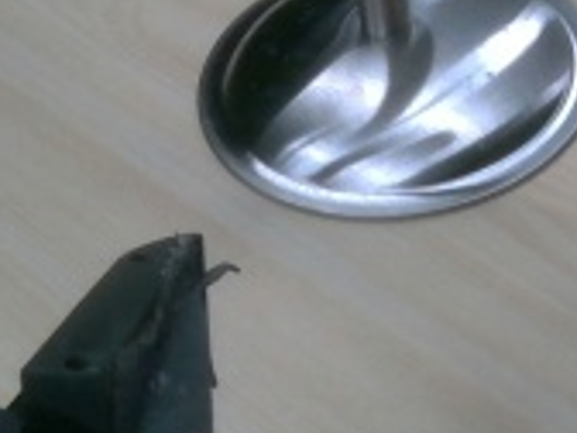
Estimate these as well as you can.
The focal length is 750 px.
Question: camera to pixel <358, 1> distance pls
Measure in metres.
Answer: 0.259m

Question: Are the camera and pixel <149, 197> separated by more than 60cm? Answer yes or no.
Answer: no

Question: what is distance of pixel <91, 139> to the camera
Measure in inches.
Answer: 11.3in

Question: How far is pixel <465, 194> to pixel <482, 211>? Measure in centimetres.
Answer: 0.8cm

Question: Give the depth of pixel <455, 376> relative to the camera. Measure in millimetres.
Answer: 199mm

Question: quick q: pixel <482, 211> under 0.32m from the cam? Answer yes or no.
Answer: yes

